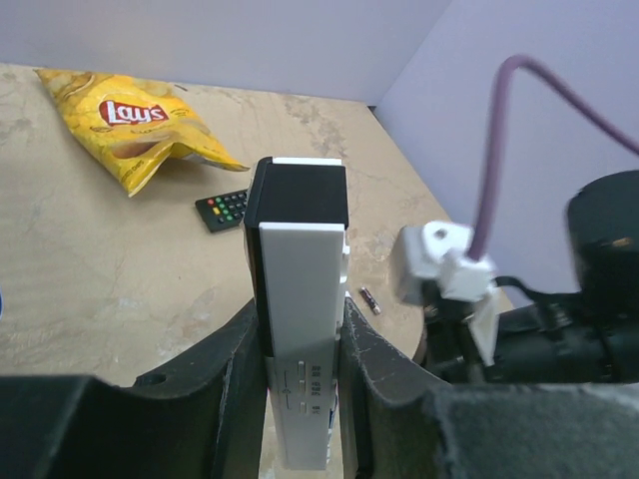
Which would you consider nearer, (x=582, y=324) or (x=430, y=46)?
(x=582, y=324)

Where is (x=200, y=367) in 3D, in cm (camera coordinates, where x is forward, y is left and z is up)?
(8.2, 2.7, -2.6)

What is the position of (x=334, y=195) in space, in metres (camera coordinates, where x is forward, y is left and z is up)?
(0.090, -0.002, 0.011)

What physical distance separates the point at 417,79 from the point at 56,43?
0.666 metres

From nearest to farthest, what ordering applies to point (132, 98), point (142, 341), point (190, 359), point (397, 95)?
1. point (190, 359)
2. point (142, 341)
3. point (132, 98)
4. point (397, 95)

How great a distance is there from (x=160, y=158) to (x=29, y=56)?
10.26 inches

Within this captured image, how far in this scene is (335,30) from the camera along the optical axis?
694mm

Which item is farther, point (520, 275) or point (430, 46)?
point (430, 46)

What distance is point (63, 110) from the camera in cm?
45.4

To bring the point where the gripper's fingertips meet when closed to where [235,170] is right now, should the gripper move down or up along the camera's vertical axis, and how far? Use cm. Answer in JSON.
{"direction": "up", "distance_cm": 11.4}

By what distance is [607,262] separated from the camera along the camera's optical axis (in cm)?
17.4

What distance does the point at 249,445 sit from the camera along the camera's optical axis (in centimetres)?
9.7

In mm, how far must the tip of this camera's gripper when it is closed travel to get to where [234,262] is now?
339

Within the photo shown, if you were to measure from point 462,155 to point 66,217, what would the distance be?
69.7 centimetres

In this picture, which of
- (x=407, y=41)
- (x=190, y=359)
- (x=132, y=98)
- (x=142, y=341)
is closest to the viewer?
(x=190, y=359)

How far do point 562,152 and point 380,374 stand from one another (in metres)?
0.725

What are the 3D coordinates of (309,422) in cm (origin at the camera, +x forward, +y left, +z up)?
(14.2, 0.6, -6.6)

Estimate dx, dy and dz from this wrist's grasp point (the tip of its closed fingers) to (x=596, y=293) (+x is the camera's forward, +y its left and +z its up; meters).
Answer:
(0.047, -0.146, -0.002)

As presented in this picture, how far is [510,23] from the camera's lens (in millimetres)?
696

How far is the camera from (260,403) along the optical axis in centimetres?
11.1

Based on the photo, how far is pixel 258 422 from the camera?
110 mm

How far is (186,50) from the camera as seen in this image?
58.5 centimetres

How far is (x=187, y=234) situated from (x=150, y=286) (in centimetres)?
8.4

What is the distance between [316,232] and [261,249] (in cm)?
1.3

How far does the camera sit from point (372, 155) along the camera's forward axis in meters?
0.784

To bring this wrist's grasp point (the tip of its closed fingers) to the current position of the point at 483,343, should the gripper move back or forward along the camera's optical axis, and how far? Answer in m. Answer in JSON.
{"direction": "forward", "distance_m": 0.056}

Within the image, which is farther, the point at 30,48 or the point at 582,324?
the point at 30,48
